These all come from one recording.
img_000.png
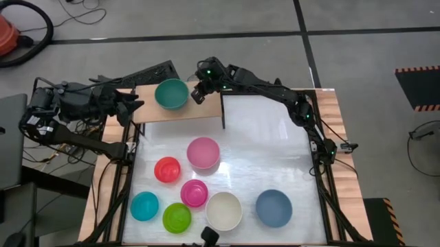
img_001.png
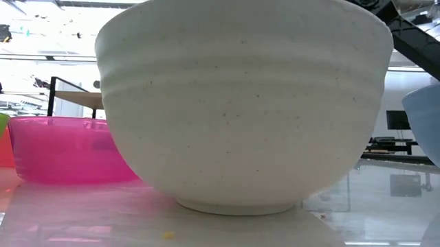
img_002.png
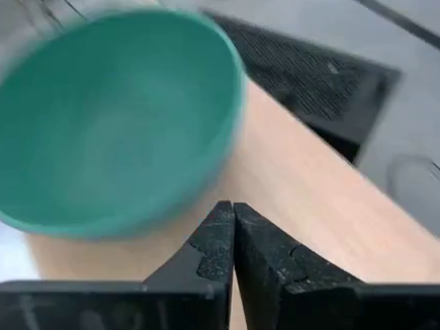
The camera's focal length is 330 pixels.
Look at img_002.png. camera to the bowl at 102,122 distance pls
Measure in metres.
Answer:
0.221 m
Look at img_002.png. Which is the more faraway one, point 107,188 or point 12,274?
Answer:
point 12,274
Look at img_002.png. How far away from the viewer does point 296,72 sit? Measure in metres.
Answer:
0.802 m
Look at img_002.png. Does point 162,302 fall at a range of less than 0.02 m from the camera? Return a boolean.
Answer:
false
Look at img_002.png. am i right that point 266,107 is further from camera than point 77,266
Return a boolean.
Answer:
true
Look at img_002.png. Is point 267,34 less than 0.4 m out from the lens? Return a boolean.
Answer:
false
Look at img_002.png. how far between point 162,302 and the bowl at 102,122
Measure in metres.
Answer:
0.206 m
